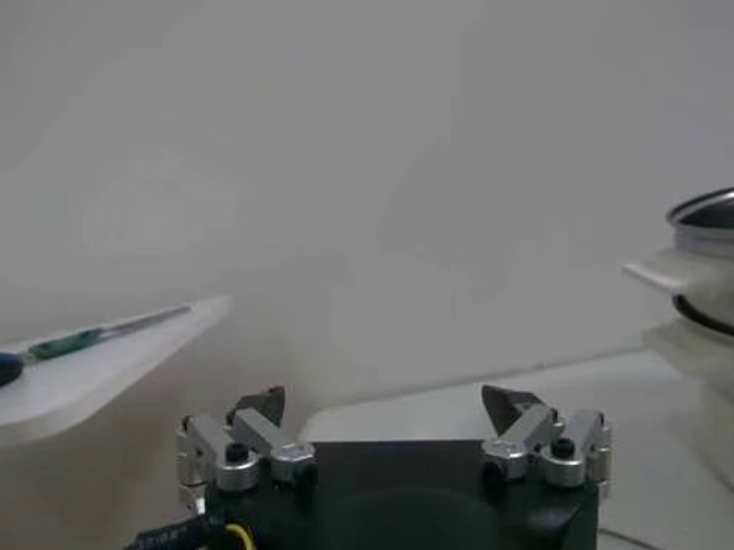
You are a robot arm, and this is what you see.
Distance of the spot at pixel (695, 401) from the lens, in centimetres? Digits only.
51.4
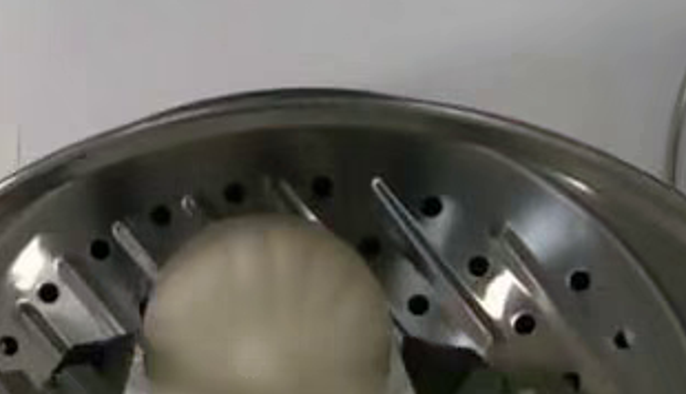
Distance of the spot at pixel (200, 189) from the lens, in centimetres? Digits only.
25.0
